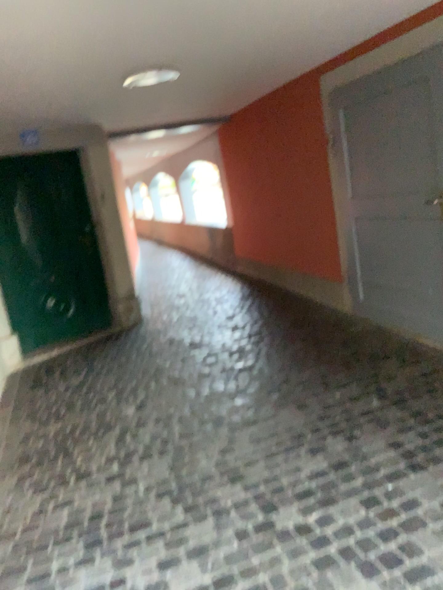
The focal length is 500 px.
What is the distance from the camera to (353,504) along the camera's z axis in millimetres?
2064

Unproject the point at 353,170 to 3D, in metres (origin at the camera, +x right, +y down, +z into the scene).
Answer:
(1.03, -0.92, 3.88)

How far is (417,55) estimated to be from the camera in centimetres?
300

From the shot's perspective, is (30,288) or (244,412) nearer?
(244,412)

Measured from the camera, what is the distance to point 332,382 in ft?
10.6

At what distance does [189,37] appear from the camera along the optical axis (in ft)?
8.80

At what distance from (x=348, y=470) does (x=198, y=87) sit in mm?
2911

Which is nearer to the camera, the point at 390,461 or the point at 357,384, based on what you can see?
the point at 390,461

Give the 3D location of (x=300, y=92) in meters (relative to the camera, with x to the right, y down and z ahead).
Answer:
(0.69, -1.72, 4.35)

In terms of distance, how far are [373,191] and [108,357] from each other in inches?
103

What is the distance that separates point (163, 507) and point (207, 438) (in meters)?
0.59

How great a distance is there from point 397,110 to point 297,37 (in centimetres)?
80

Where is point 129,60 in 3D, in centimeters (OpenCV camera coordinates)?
(-51, -127, 277)

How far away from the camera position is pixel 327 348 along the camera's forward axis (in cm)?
381

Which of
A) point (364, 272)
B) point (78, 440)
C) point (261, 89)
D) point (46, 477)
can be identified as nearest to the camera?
point (46, 477)

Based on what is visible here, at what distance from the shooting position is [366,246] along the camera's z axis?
3.94m

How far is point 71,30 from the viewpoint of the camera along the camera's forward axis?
7.38 feet

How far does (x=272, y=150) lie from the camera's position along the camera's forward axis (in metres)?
4.99

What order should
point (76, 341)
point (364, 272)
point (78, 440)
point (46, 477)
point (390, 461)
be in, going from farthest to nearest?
point (76, 341) → point (364, 272) → point (78, 440) → point (46, 477) → point (390, 461)

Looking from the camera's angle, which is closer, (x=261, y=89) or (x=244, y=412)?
(x=244, y=412)

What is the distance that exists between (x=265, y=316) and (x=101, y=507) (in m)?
2.76

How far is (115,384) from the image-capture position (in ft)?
12.4

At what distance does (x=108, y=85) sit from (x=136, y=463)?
2.30 metres
